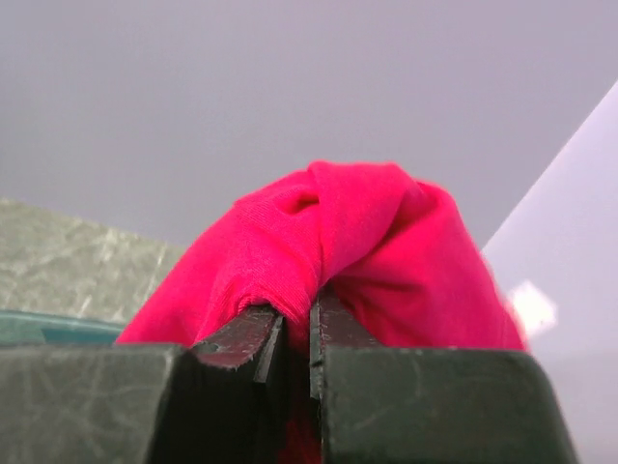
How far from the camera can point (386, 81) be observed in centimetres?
53.0

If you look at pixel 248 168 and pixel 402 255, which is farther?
pixel 248 168

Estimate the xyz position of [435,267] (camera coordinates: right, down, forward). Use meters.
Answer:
(0.042, 0.013, 0.134)

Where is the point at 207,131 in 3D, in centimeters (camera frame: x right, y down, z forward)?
(-18.1, -16.2, 62.8)

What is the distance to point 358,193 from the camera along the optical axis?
12.4 centimetres

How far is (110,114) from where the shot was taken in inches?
24.94

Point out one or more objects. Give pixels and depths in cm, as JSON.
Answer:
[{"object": "red t-shirt", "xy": [348, 243], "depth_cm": 11.6}]

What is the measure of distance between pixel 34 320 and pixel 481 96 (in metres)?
0.770

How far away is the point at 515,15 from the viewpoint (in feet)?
1.494

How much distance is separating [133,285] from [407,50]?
0.630 meters

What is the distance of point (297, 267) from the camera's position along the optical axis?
10.7 centimetres

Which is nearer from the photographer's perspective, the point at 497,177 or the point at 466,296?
the point at 466,296

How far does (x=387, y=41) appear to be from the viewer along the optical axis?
495 mm

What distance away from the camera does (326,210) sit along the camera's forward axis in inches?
4.60

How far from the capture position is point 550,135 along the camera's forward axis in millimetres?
543

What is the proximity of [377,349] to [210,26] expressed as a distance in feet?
1.910

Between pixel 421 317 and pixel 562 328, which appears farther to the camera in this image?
pixel 562 328

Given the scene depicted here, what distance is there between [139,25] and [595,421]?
731mm
